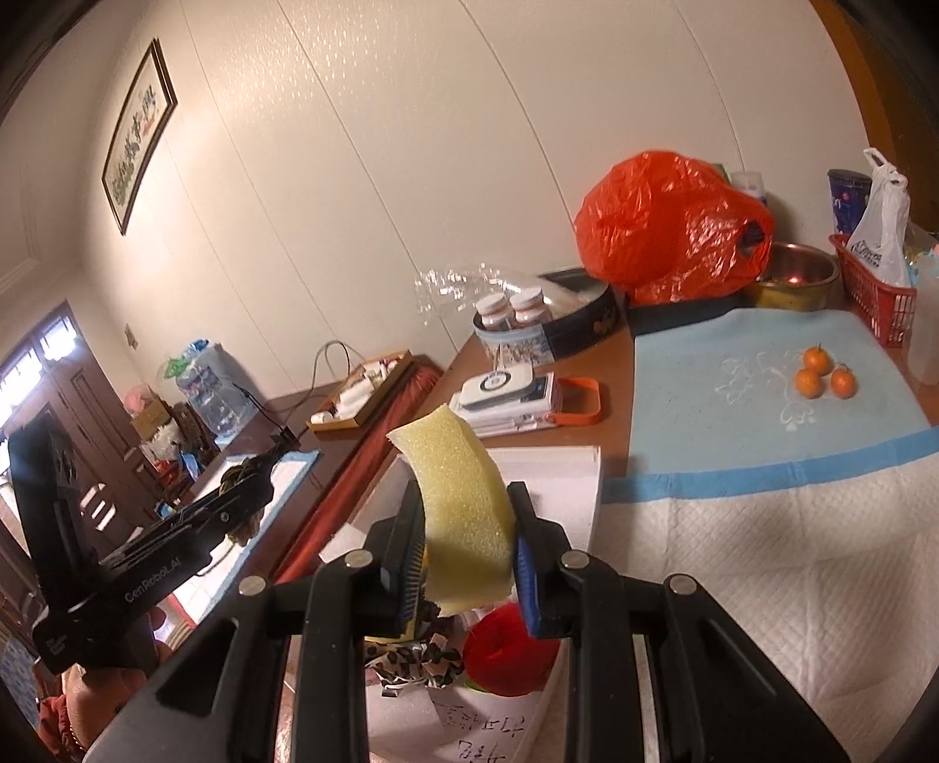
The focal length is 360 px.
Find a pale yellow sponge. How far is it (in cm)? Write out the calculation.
Pixel: (468, 509)
Edges: (425, 515), (507, 495)
Apparent size = sqrt((507 - 425)**2 + (515 - 495)**2) = 84 px
True size ~ 2.5 cm
Depth = focal length * true size / apparent size = 360 * 2.5 / 84 = 10.7 cm
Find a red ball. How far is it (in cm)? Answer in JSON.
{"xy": [510, 663], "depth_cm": 17.9}
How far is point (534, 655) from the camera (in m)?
0.181
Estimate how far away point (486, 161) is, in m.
0.620
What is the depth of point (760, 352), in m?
0.349
